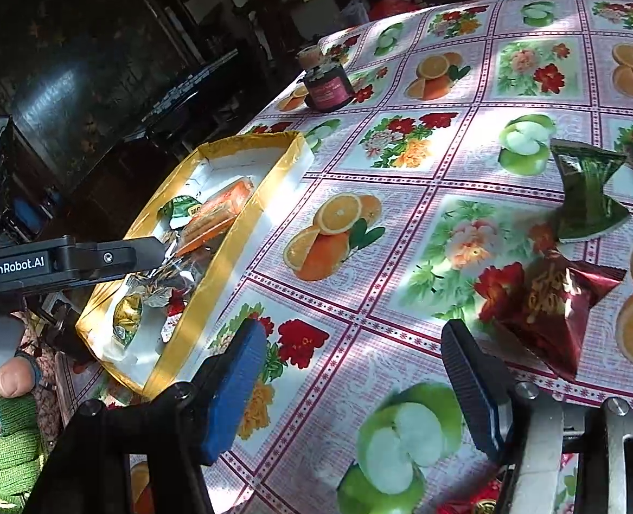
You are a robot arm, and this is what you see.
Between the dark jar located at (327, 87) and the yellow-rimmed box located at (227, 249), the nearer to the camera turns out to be the yellow-rimmed box.
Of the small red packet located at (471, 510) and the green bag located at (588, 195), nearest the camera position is the small red packet.
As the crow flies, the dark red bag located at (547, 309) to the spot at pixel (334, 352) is 5 inches.
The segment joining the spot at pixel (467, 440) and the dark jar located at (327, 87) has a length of 16 inches.
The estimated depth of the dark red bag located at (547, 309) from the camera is 5 inches.
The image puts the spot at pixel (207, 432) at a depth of 3 inches.
